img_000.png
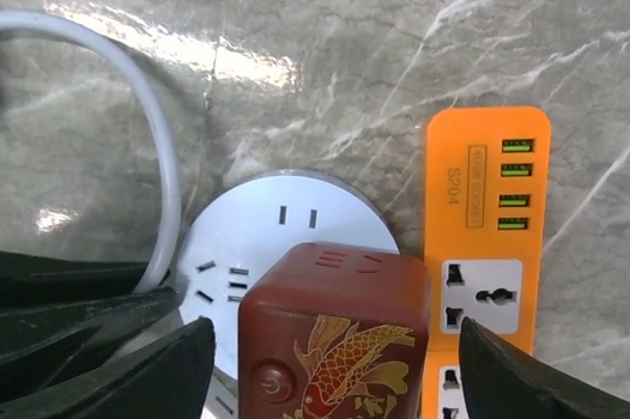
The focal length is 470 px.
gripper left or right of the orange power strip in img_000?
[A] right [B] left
B
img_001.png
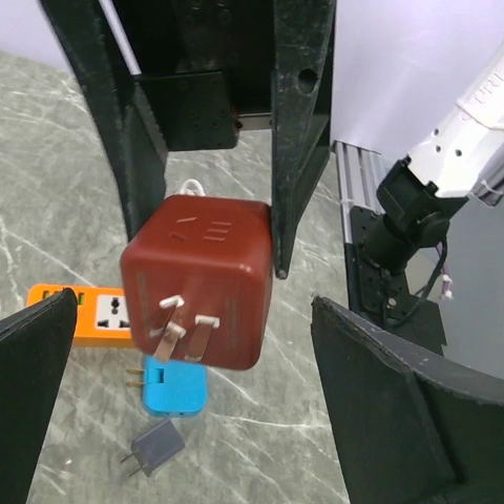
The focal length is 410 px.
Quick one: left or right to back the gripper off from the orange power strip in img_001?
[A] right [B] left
A
